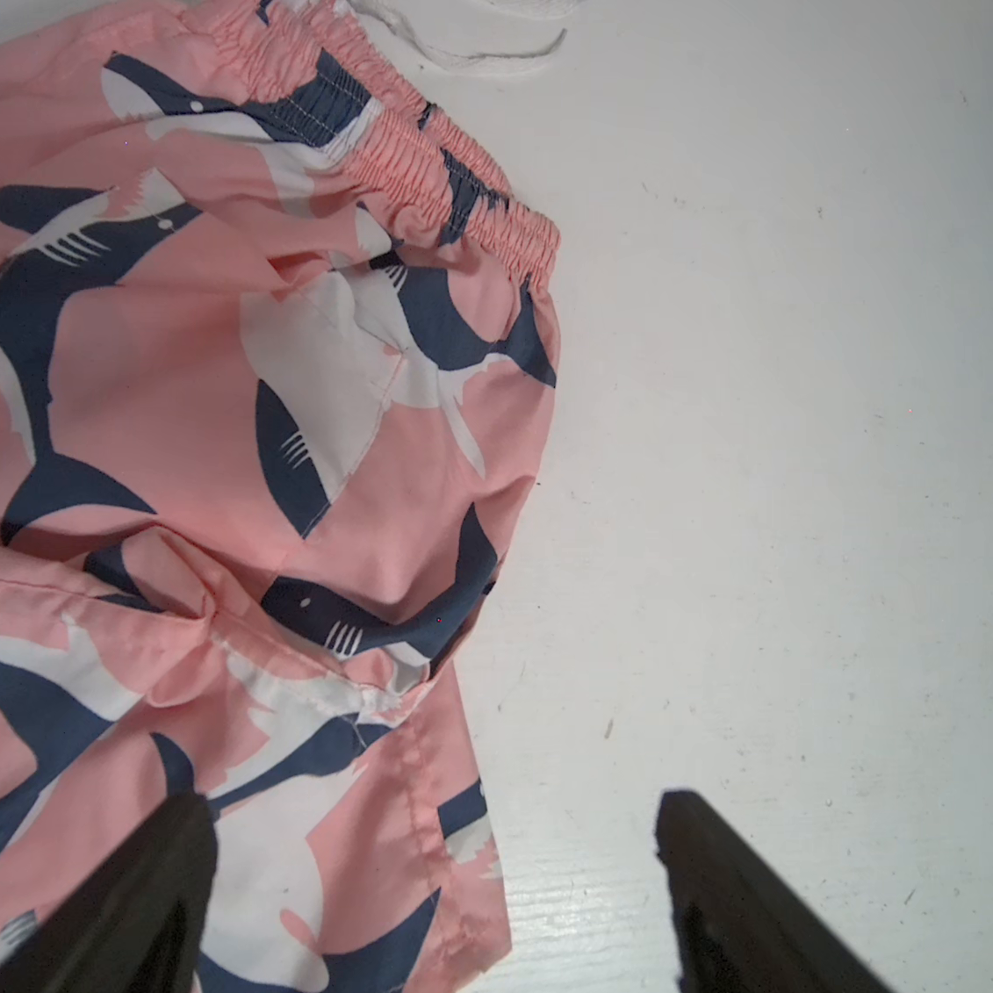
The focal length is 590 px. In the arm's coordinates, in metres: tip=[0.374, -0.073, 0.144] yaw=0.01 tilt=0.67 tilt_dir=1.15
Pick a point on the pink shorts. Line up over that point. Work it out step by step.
Pink shorts: at (153, 420)
Spot straight below the gripper: (349, 704)
Gap right in the picture ≈ -0.059 m
Gap up in the picture ≈ 0.079 m
Picture right, in the arm's axes = (cos(yaw), sin(yaw)) = (cos(0.01), sin(0.01)) = (1.000, 0.010)
Picture up, in the arm's axes = (-sin(yaw), cos(yaw)) = (-0.010, 1.000)
Move = gap right · picture right + gap up · picture up = -0.059 · (1.000, 0.010) + 0.079 · (-0.010, 1.000) = (-0.060, 0.078) m
Target = tip + move = (0.374, -0.073) + (-0.060, 0.078) = (0.314, 0.005) m
Length of the move = √((-0.060)² + 0.078²) = 0.098 m
Lined up before the move (within 0.02 m)? 0.098 ≥ 0.02, so no
